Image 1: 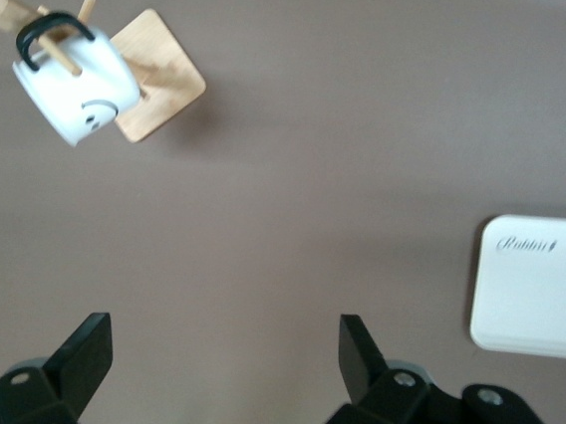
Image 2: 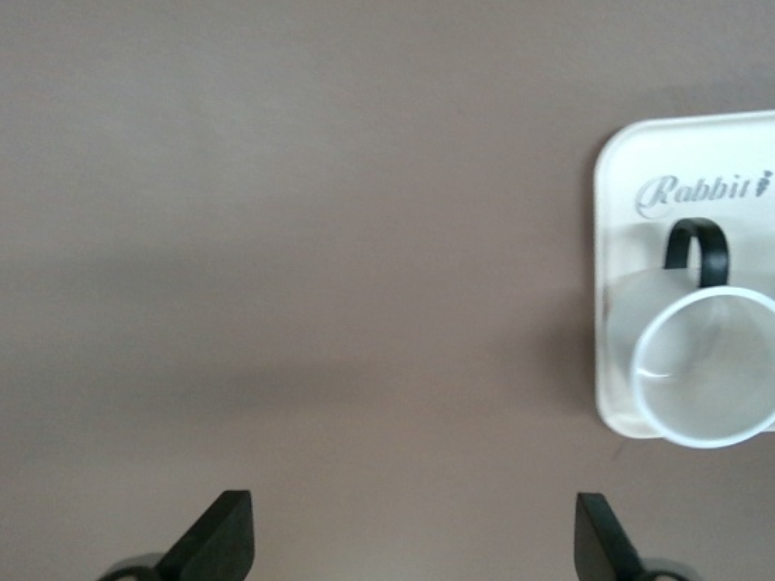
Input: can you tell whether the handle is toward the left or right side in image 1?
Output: left
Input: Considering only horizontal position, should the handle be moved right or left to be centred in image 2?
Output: left
